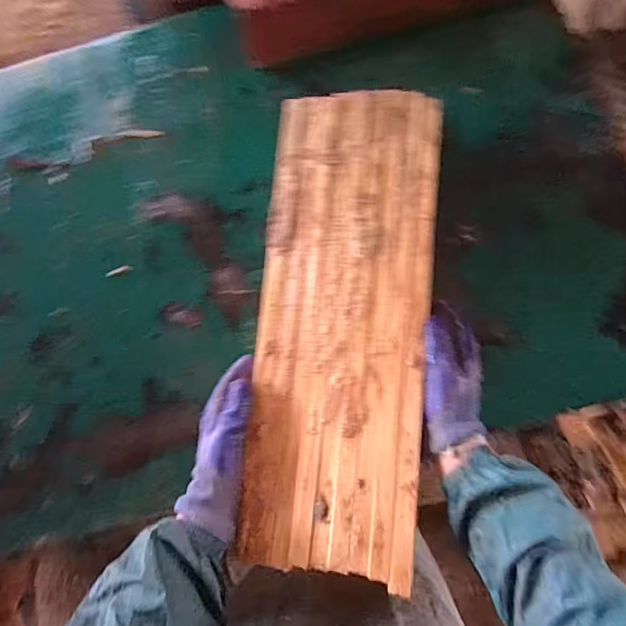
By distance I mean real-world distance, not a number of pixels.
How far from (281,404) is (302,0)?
51.2 centimetres

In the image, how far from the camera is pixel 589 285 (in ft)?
1.765

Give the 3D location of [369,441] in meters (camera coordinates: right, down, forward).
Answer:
(0.055, 0.124, 0.441)

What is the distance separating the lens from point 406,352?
45.5 cm

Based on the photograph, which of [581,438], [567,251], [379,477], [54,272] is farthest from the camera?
[581,438]

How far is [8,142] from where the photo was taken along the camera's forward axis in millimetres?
660

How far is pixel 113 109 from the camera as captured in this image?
65.0 cm

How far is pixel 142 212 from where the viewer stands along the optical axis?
2.039 feet

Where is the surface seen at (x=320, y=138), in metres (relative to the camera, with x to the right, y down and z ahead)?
(0.008, -0.198, 0.521)

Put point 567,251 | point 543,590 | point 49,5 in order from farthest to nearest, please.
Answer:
1. point 49,5
2. point 567,251
3. point 543,590

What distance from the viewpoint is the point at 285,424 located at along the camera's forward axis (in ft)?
1.507

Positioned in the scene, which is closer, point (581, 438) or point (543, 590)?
point (543, 590)

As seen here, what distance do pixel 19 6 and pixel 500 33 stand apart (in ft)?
5.588

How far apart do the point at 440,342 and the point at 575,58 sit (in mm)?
439

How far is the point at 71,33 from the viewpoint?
1.649 metres

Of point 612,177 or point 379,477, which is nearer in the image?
point 379,477

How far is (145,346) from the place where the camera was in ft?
1.877

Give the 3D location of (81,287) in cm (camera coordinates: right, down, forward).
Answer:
(-30.7, -3.3, 60.8)

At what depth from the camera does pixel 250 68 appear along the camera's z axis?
62.5 centimetres

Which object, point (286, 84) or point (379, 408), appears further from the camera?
point (286, 84)

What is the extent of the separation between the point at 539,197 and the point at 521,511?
37.6cm

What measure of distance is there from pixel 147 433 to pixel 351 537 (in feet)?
0.933

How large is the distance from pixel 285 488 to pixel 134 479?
8.69 inches
